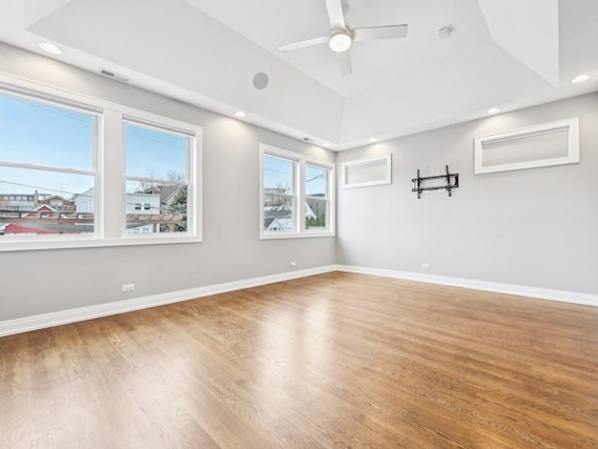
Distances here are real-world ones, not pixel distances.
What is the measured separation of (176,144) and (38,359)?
3.05 metres

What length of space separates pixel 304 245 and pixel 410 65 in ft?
12.4

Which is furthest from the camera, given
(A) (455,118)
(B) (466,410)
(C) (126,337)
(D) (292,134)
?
(D) (292,134)

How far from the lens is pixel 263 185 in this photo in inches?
207

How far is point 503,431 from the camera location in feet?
4.69

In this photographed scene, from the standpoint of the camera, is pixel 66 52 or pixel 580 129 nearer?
pixel 66 52

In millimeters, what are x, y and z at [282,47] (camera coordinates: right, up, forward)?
(-180, 1984, 3139)

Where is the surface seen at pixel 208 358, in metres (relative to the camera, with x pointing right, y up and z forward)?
(-0.75, -1.12, 2.38)

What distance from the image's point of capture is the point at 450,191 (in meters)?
4.93

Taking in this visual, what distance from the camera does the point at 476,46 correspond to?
11.7 feet

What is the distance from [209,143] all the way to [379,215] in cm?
366

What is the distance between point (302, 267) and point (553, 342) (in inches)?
165

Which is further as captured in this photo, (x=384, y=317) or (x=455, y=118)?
(x=455, y=118)

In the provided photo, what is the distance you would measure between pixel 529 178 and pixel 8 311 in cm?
679

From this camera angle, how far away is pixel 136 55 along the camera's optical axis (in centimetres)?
324

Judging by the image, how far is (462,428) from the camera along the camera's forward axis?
1.46 m

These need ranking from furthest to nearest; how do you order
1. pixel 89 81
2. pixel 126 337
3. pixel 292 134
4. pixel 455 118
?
pixel 292 134 > pixel 455 118 > pixel 89 81 > pixel 126 337

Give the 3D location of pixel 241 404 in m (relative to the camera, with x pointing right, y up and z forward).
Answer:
(-0.35, -1.11, 1.74)

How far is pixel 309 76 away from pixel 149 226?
335cm

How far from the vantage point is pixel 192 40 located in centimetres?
335

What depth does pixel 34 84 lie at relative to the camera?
3114 millimetres

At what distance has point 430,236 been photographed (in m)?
5.19

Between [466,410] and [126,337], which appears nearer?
[466,410]
